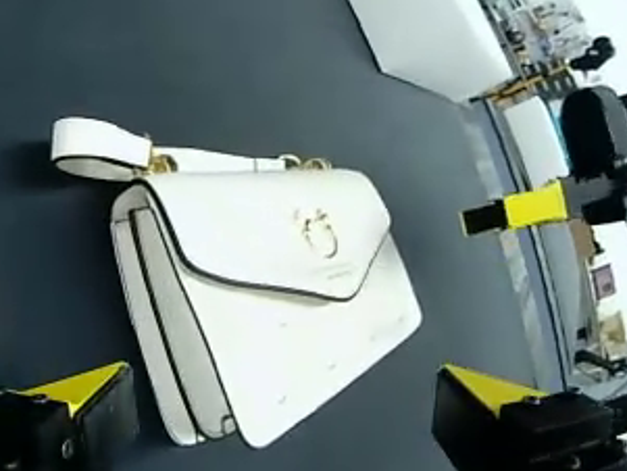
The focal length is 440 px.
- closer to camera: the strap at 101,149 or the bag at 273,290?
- the strap
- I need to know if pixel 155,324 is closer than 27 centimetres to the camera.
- yes
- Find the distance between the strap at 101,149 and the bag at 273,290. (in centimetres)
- 11 centimetres
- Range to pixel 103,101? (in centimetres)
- 24 centimetres
